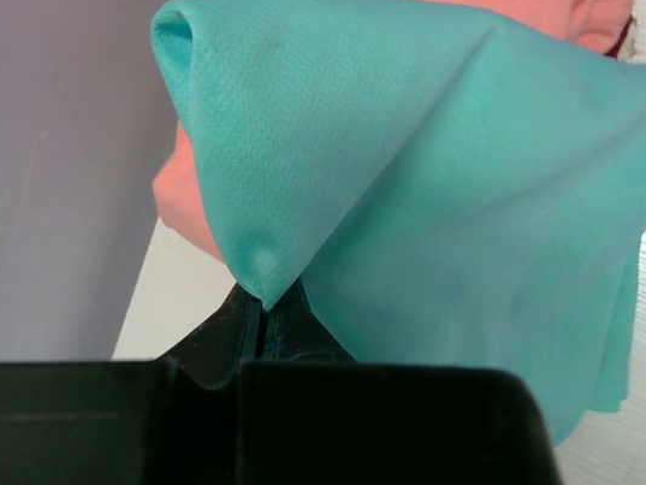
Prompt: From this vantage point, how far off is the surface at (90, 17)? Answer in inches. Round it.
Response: 12 in

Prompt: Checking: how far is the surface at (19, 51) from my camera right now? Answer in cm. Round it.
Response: 28 cm

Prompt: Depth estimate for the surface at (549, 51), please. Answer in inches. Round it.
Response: 6 in

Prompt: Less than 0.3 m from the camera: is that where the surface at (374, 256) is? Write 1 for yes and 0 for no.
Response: 1

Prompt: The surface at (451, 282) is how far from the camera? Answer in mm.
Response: 173 mm

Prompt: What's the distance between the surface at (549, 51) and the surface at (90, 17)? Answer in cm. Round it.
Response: 30 cm

